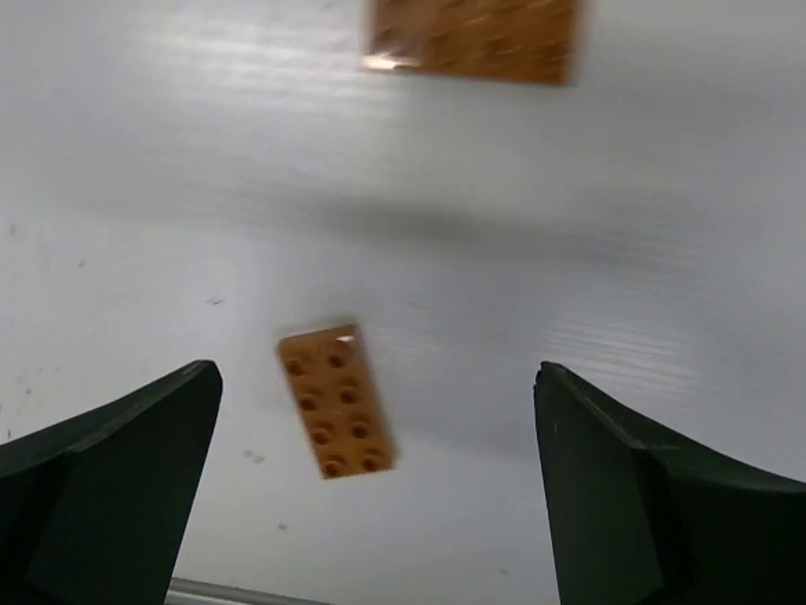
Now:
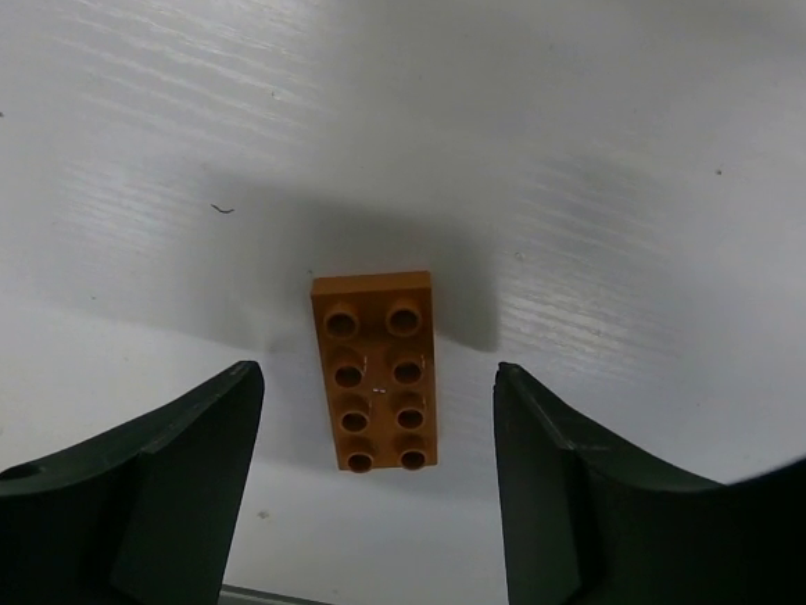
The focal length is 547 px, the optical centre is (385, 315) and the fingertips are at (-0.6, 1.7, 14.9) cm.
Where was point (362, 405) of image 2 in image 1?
[324, 425]
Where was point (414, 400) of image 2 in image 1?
[359, 417]
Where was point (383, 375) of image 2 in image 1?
[335, 401]
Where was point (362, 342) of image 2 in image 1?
[315, 377]
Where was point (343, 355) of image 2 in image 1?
[302, 389]
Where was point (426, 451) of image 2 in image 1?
[379, 457]
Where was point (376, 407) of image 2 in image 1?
[336, 425]
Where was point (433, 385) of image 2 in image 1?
[373, 404]
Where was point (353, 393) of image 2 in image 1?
[316, 416]
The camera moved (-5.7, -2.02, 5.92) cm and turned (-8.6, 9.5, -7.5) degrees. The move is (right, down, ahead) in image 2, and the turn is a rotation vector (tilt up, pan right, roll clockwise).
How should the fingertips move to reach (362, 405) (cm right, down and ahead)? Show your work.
Same point in image 1: (324, 425)
Lens distortion: small
With the camera's turn undone = (324, 425) rotated by (8.6, -9.5, 7.5) degrees = (223, 329)
Shift in x = 223 − 362 = -139 px
Pixels from centre = 223 − 385 = -162 px
Depth = (focal length × move right − pixels from centre × move ahead) / shift = (547 × (-5.7) − (-162) × 5.92) / (-139) = (-3117.9 − (-959.04)) / (-139) = -2158.86 / (-139) = 15.5 cm
Right of the camera = (x − centre x) × depth / focal length = (362 − 385) × 15.5 / 547 = -0.7 cm
Down from the camera = (y − centre y) × depth / focal length = (405 − 315) × 15.5 / 547 = 2.6 cm
From the fingertips = (right, down, depth) − fingertips = (-0.7, 2.6, 15.5) − (-0.6, 1.7, 14.9) = (-0.1, 0.9, 0.6) cm
Would the fingertips close on that exact spot? yes
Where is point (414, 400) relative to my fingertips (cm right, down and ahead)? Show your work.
Same point in image 1: (359, 417)
Lens distortion: small
With the camera's turn undone = (359, 417) rotated by (8.6, -9.5, 7.5) degrees = (260, 325)
Shift in x = 260 − 414 = -154 px
Pixels from centre = 260 − 385 = -125 px
Depth = (focal length × move right − pixels from centre × move ahead) / shift = (547 × (-5.7) − (-125) × 5.92) / (-154) = (-3117.9 − (-740)) / (-154) = -2377.9 / (-154) = 15.4 cm
Right of the camera = (x − centre x) × depth / focal length = (414 − 385) × 15.4 / 547 = 0.8 cm
Down from the camera = (y − centre y) × depth / focal length = (400 − 315) × 15.4 / 547 = 2.4 cm
From the fingertips = (right, down, depth) − fingertips = (0.8, 2.4, 15.4) − (-0.6, 1.7, 14.9) = (1.4, 0.7, 0.5) cm
Would the fingertips close on that exact spot? yes
